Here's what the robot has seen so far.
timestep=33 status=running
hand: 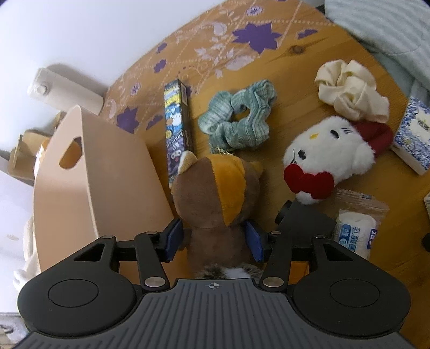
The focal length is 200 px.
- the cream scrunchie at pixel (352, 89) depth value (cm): 12
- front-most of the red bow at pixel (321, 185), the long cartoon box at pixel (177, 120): red bow
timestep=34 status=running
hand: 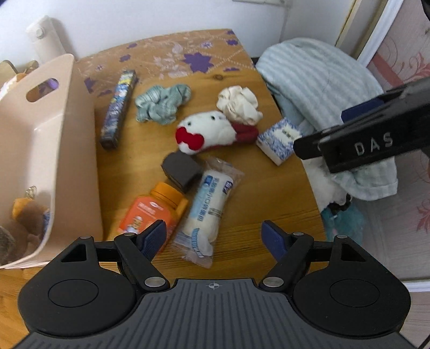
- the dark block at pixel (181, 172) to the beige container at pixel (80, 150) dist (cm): 12
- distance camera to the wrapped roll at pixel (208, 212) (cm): 21
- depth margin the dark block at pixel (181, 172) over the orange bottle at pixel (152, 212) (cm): 3
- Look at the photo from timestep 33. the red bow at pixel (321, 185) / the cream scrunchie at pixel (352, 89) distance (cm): 8
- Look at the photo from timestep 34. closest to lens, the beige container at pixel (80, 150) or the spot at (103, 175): beige container at pixel (80, 150)
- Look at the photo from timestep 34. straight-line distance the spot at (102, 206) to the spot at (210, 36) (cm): 41
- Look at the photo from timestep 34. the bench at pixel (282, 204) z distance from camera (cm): 24
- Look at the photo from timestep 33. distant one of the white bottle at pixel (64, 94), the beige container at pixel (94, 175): white bottle
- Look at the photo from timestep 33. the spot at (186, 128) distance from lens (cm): 22
